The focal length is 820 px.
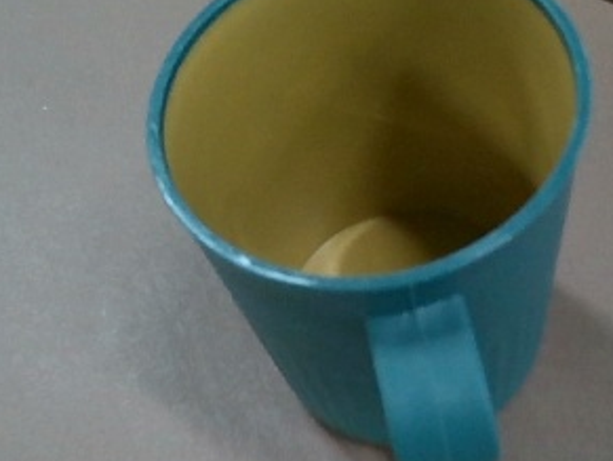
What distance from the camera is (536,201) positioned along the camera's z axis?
13.1cm

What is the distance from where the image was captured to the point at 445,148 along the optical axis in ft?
0.72

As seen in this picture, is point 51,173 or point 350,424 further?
point 51,173

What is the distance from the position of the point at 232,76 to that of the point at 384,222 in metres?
0.08

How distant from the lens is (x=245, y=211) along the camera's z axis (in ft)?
0.66

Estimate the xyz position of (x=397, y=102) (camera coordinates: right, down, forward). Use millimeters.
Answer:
(23, -32, 207)

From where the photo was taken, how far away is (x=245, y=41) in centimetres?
17.9

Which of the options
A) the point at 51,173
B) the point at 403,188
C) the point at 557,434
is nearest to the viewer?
the point at 557,434

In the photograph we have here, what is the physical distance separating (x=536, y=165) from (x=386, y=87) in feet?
0.14

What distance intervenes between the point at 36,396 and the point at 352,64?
13.5 cm

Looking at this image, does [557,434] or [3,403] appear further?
[3,403]

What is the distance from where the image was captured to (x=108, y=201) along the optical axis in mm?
281

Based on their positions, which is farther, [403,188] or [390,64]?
[403,188]

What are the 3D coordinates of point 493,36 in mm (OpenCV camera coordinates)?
(40, -41, 176)

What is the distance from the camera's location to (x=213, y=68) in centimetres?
17.5

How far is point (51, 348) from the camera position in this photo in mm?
253

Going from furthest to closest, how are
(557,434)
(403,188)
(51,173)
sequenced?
1. (51,173)
2. (403,188)
3. (557,434)

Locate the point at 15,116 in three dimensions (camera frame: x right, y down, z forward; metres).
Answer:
(-0.103, -0.039, 0.311)

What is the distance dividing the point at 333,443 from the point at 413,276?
0.337ft

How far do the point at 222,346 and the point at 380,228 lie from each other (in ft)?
0.19

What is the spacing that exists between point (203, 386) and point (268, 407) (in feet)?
0.07

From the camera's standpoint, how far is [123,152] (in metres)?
0.29

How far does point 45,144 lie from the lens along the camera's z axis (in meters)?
0.30
